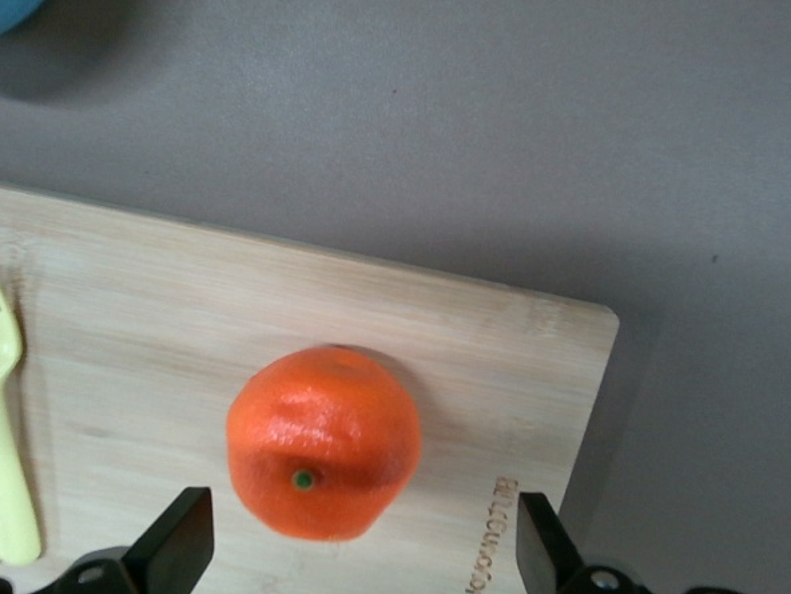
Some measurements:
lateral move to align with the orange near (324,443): 0.6 inches to the left
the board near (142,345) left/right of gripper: left
